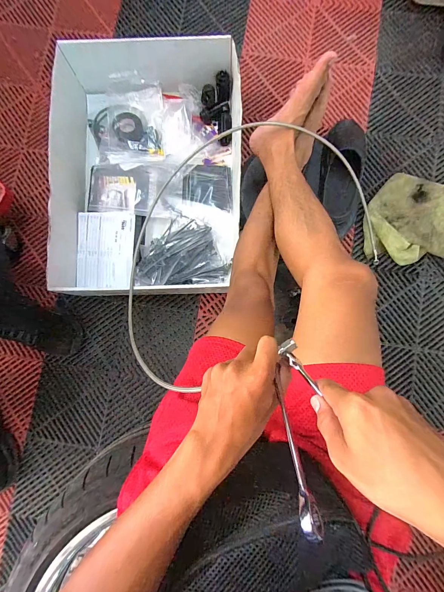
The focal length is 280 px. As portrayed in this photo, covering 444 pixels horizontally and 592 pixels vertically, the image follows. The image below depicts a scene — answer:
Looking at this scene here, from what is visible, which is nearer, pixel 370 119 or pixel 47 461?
pixel 47 461

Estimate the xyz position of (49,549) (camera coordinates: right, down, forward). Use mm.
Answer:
(-286, 419, 469)

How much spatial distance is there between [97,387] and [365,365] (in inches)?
26.17

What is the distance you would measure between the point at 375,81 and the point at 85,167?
0.889m

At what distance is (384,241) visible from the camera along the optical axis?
77.1cm

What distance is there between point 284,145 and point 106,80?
542 millimetres

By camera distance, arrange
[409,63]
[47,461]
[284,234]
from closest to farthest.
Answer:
[284,234], [47,461], [409,63]

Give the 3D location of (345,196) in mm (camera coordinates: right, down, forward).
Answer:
(327, -262, 750)

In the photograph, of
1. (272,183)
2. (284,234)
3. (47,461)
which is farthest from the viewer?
(47,461)

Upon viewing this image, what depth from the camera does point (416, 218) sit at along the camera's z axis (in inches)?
29.82

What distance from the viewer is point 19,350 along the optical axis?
2.549ft

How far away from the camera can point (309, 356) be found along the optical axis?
0.452m

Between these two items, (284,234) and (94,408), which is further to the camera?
(94,408)

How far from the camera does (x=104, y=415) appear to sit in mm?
766

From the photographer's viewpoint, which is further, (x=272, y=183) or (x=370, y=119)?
(x=370, y=119)

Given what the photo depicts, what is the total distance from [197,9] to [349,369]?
1.131 m

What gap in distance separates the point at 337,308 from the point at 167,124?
711mm

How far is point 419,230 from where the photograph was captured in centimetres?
74.3

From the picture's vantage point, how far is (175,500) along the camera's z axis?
25.0 centimetres

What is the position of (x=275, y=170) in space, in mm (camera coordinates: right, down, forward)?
(115, -272, 612)

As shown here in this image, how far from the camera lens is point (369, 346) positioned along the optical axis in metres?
0.433

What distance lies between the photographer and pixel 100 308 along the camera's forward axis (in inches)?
30.84

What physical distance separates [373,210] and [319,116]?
0.297 metres
